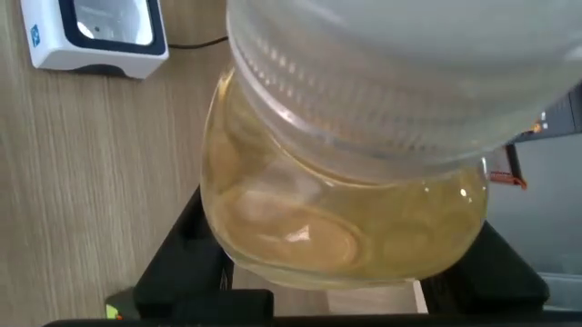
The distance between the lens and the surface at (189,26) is 42.7 centimeters.
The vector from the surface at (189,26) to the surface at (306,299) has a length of 47.4 centimeters.
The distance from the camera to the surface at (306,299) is 51.0 centimeters.
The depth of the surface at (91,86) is 31.6 centimeters.
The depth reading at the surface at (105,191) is 31.4 centimeters.
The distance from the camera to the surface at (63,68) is 29.0 centimeters.
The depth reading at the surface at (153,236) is 34.4 centimeters.
